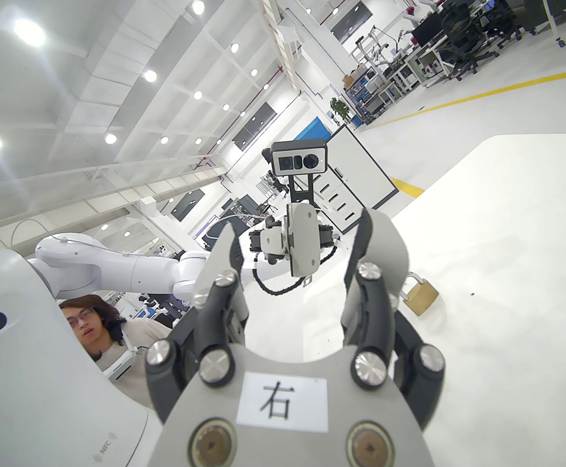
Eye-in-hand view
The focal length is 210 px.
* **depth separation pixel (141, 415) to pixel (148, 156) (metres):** 4.18
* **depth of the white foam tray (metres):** not in view
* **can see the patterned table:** no
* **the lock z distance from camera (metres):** 0.29
